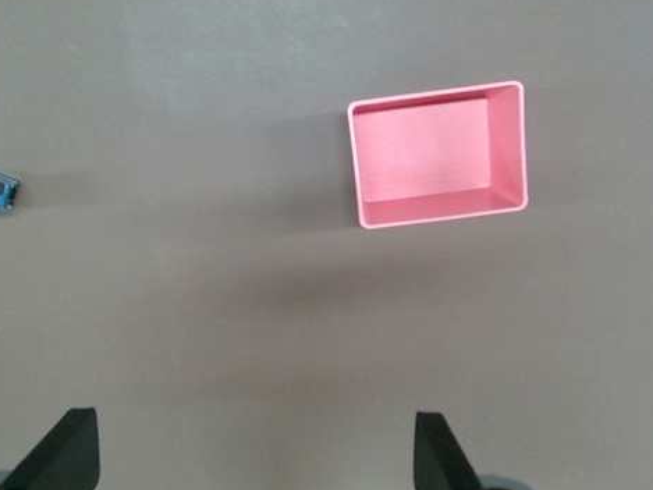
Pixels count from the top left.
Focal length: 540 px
Report the depth value at pixel (x=315, y=59). (Unit: m)
0.497 m.
depth of pixel (x=604, y=366)
(Unit: m)
0.585 m.
Pixel (x=410, y=92): more than 1 m from the lens or not? Write 1 for yes and 0 for no.
0
Depth reading at pixel (x=493, y=61)? (Unit: m)
0.503 m.
